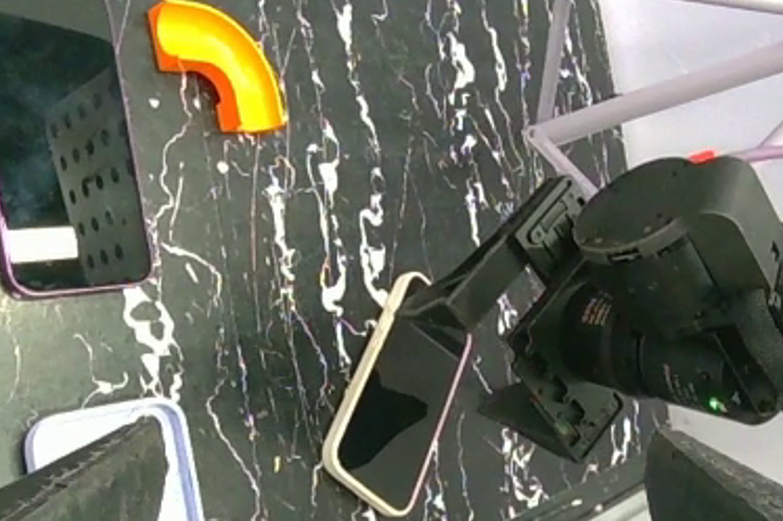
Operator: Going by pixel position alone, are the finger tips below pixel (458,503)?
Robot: No.
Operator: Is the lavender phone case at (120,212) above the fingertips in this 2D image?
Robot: Yes.
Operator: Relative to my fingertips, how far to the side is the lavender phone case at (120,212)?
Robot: Left 5.5 inches.
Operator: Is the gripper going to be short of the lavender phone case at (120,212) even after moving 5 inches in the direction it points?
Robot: Yes.
